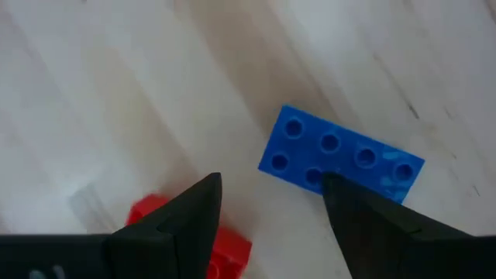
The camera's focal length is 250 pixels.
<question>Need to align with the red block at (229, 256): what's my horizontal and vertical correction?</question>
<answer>Left: 0.8 inches, down: 1.5 inches.</answer>
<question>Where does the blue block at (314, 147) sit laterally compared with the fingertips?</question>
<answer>Right: 0.6 inches.</answer>
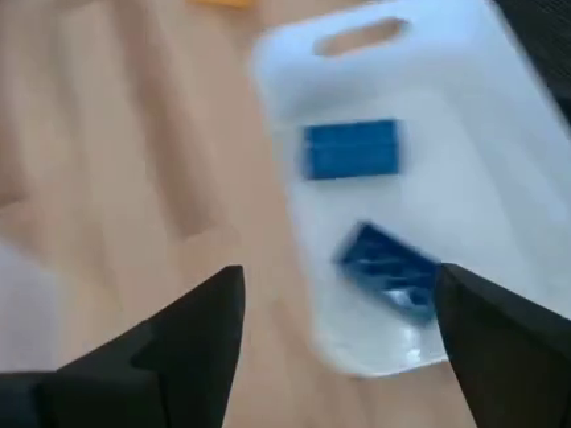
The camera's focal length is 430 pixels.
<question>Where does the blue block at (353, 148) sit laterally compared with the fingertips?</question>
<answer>Right: 0.9 inches.</answer>
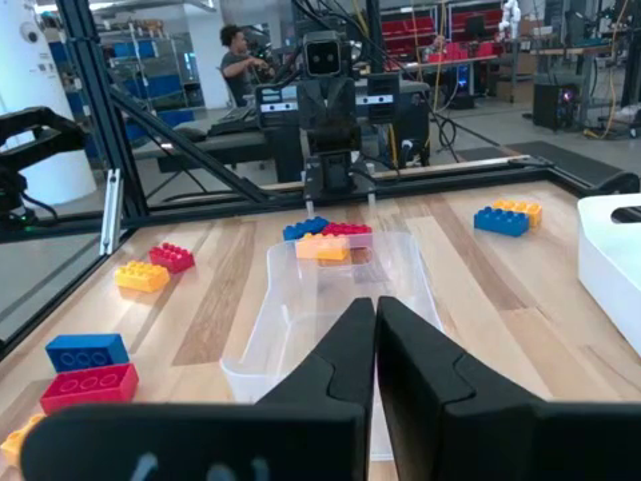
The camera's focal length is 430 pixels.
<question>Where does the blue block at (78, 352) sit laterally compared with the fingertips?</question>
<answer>Left: 9.4 inches.</answer>
